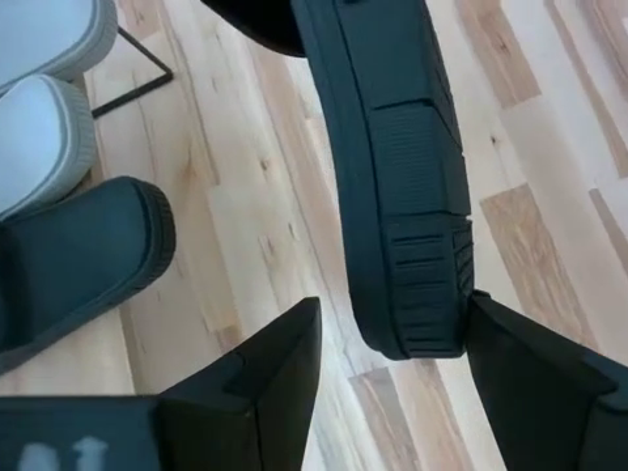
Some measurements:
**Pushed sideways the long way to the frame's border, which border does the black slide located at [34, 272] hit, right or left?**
right

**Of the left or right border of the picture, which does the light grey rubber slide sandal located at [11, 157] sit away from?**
right

